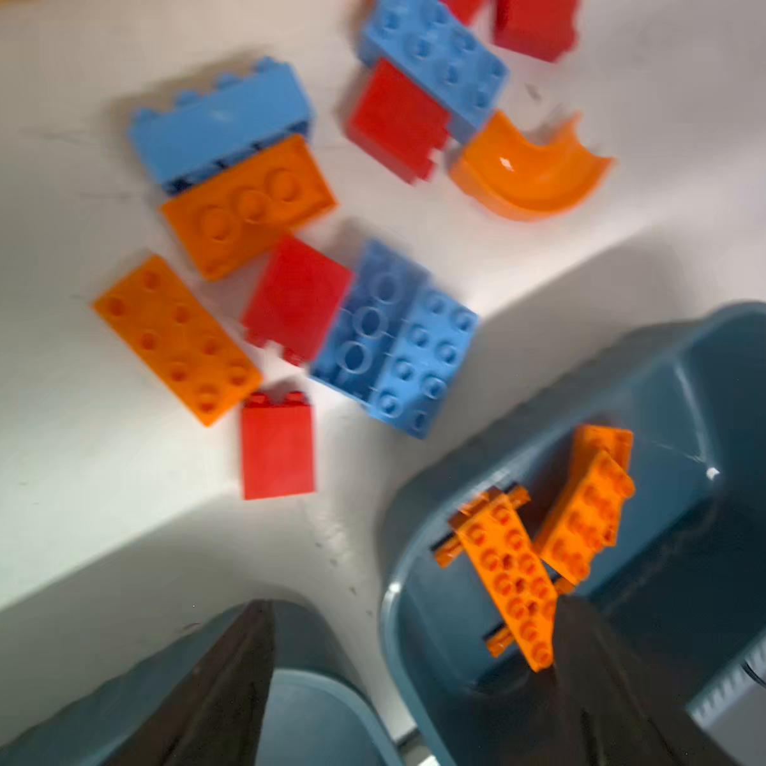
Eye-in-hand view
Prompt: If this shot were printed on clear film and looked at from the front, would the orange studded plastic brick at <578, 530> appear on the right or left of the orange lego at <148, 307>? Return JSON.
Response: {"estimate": "right"}

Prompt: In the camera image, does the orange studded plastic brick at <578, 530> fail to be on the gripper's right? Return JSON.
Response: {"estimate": "no"}

